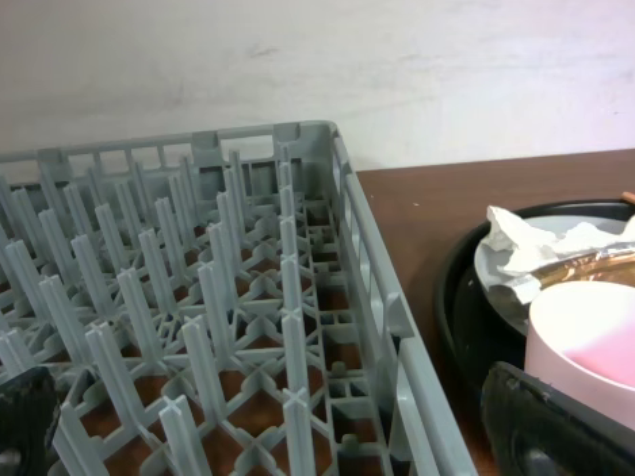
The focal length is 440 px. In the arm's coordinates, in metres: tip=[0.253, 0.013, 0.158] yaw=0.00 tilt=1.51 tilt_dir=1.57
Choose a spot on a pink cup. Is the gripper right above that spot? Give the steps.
Pink cup: pixel (616, 340)
Where the gripper would land: below the picture
Gap right in the picture ≈ 0.174 m
Gap up in the picture ≈ 0.107 m
Picture right, in the arm's axes = (cos(yaw), sin(yaw)) = (cos(0.00), sin(0.00)) = (1.000, 0.000)
Picture up, in the arm's axes = (-sin(yaw), cos(yaw)) = (0.000, 1.000)
Move = gap right · picture right + gap up · picture up = 0.174 · (1.000, 0.000) + 0.107 · (0.000, 1.000) = (0.174, 0.107) m
New position = tip + move = (0.253, 0.013) + (0.174, 0.107) = (0.427, 0.120) m
Length of the move = √(0.174² + 0.107²) = 0.204 m
Lined up (within 0.02 m)? 0.204 ≥ 0.02, so no
